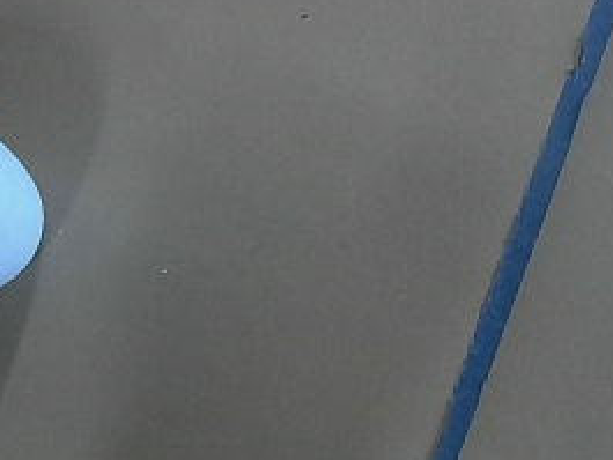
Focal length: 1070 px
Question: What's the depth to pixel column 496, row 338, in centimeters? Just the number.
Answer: 39.5

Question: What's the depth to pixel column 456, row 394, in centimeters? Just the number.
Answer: 39.5

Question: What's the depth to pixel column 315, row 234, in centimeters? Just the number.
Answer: 40.7

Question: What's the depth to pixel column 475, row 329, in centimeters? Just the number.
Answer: 39.6

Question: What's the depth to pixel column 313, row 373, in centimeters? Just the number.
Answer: 40.2

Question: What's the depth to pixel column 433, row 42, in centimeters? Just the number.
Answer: 40.8

